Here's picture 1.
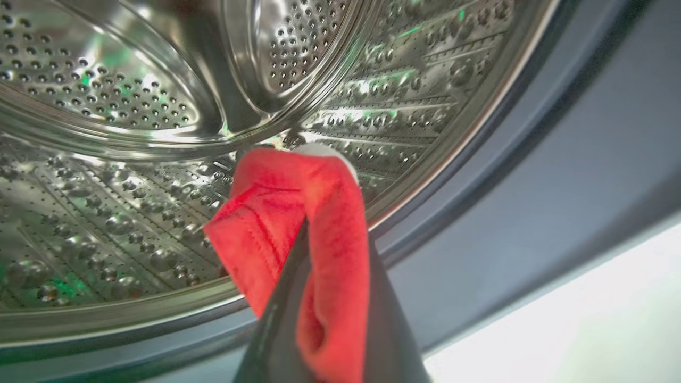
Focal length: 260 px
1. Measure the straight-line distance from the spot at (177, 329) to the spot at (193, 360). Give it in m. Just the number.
0.022
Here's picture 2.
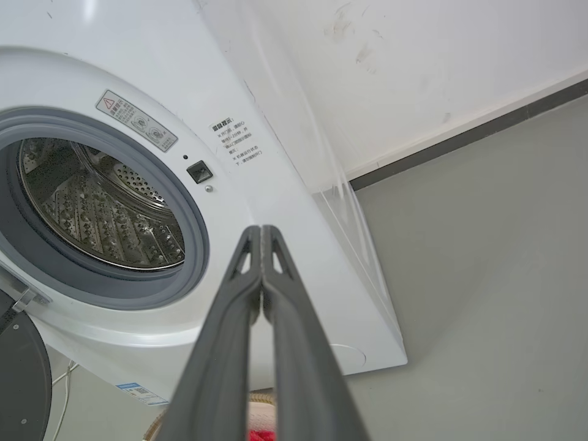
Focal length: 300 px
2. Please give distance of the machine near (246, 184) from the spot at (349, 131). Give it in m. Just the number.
0.667
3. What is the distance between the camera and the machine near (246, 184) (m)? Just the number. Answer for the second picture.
0.312
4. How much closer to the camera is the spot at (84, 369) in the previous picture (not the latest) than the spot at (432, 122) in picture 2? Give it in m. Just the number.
0.747
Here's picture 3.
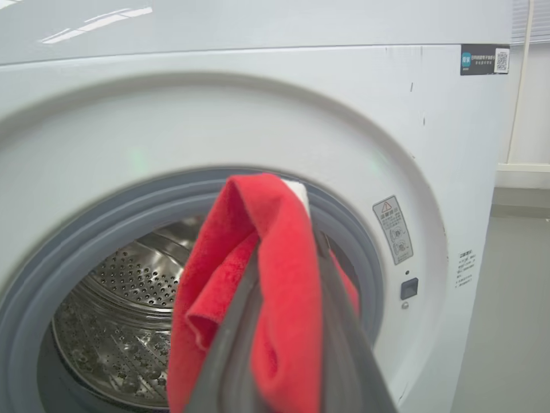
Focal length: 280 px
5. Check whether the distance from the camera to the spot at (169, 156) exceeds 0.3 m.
nope
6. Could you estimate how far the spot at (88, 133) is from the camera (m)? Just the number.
0.175
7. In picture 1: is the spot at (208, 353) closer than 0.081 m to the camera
nope
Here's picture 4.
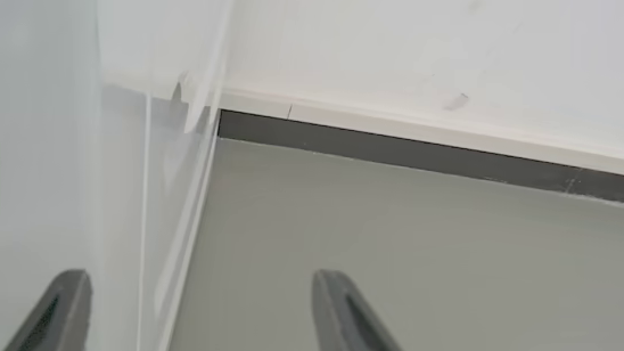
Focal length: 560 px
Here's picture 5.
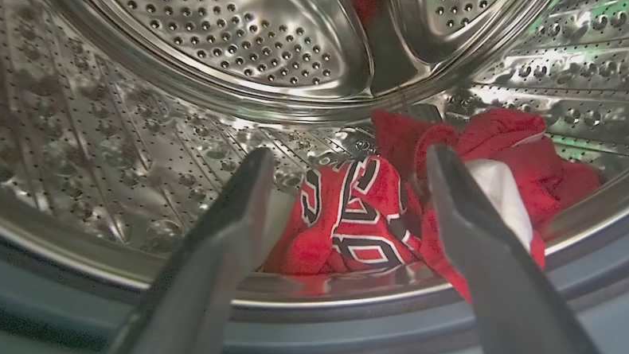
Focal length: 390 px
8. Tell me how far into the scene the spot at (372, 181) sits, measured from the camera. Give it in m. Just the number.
0.249
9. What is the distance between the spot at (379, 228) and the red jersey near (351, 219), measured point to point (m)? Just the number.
0.018
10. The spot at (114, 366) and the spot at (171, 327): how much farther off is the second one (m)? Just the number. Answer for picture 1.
0.029
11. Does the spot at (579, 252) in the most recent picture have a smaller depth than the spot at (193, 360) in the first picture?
nope
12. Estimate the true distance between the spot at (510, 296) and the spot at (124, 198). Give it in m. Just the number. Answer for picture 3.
1.154
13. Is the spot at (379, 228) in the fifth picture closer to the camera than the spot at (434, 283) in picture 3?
yep
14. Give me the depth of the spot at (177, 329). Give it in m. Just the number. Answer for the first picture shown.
0.170
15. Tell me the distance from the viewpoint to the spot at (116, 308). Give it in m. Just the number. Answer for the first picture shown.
0.156
